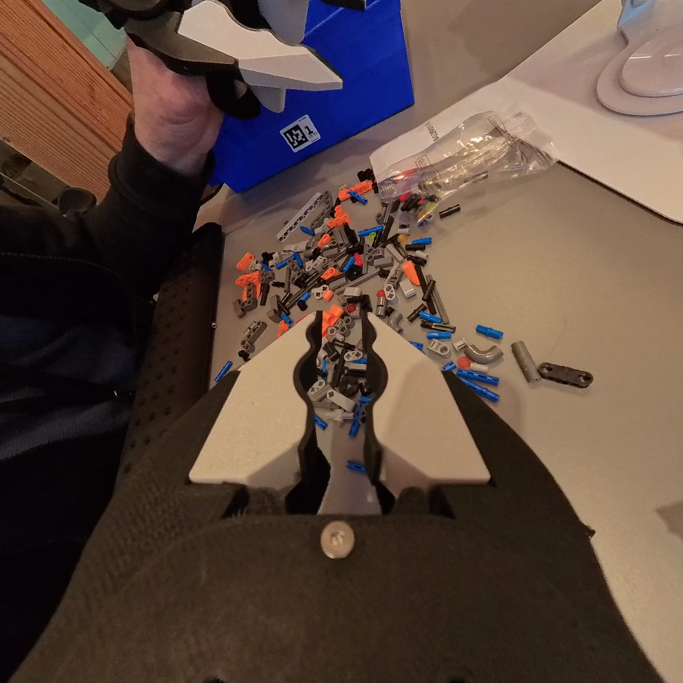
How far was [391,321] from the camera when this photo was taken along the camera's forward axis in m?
0.21

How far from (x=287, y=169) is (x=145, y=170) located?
0.554ft

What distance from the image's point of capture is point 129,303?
0.34m

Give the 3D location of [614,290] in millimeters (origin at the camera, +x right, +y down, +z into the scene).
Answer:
(155, -29, 163)

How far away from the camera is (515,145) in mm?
228

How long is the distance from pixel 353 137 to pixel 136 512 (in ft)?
1.34

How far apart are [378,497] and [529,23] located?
1.465ft

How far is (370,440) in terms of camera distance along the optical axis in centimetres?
7.3

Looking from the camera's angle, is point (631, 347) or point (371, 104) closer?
point (631, 347)

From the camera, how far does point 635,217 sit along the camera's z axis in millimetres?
172

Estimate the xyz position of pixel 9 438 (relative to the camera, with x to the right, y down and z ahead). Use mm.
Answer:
(-269, 78, 232)

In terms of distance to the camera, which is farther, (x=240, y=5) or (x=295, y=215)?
(x=295, y=215)

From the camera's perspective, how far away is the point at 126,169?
29.9cm

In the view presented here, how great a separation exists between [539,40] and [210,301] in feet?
1.36

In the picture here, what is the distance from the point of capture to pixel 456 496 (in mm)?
60

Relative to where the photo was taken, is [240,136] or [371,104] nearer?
[371,104]

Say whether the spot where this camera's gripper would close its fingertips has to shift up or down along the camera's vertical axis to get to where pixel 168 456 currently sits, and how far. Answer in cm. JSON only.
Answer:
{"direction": "down", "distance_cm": 4.2}

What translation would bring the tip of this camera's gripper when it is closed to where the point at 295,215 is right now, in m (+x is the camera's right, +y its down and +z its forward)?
(-0.053, -0.128, 0.172)

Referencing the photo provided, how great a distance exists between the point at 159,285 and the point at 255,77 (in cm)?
30.8

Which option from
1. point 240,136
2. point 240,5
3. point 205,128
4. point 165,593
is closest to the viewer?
point 165,593

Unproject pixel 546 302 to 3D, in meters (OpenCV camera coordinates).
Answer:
(0.126, -0.024, 0.177)

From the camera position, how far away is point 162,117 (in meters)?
0.25

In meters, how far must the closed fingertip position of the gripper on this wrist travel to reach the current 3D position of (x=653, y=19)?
0.32

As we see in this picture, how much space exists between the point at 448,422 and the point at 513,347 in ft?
0.40

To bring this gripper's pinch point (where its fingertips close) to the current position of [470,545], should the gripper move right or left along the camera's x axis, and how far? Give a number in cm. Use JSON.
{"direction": "right", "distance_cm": 2.1}

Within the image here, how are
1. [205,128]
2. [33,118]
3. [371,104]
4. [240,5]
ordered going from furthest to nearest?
[33,118]
[371,104]
[205,128]
[240,5]

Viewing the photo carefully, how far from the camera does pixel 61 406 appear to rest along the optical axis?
0.27m
